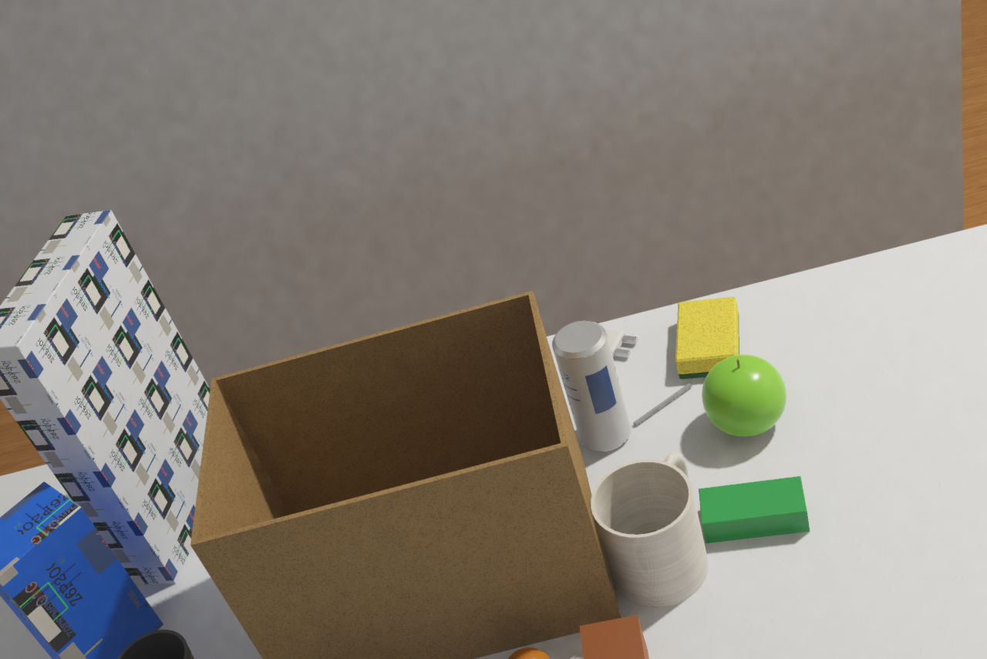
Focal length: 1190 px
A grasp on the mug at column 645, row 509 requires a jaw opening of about 0.082 meters.
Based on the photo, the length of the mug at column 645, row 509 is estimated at 0.126 meters.
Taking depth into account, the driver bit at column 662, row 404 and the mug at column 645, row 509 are 0.167 meters apart.
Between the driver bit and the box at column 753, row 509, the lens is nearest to the box.
